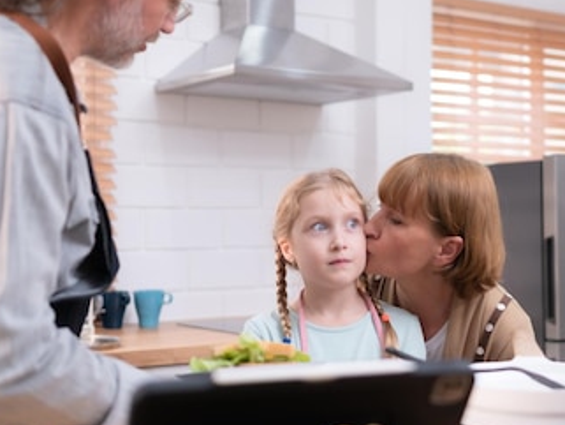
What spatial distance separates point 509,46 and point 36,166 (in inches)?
143

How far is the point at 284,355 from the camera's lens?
5.16 feet

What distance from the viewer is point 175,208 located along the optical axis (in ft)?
11.3

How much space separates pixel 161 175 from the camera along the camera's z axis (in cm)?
342

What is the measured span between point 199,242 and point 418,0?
1.26 meters

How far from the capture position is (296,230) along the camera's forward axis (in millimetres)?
2118

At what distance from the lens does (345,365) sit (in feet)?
2.36

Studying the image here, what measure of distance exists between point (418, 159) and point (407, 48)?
167 cm

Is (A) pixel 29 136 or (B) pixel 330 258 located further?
(B) pixel 330 258

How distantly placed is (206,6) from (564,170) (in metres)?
1.40

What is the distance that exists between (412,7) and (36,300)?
3.01m

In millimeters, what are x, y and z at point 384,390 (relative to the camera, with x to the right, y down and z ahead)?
(73, 127, 708)

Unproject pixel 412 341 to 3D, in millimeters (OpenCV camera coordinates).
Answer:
(280, 276, 2122)

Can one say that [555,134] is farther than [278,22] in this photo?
Yes

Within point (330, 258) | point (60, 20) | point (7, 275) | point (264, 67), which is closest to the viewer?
point (7, 275)

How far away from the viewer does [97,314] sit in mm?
3162

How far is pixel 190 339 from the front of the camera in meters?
2.85

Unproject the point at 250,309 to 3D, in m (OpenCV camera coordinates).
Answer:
(-0.11, 0.35, 3.57)

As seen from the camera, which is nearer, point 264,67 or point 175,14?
point 175,14

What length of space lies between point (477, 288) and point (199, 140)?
5.24 feet

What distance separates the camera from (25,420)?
3.40 feet

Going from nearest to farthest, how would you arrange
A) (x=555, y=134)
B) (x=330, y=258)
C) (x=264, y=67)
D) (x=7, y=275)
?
(x=7, y=275) → (x=330, y=258) → (x=264, y=67) → (x=555, y=134)

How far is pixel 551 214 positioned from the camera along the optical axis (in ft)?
11.6
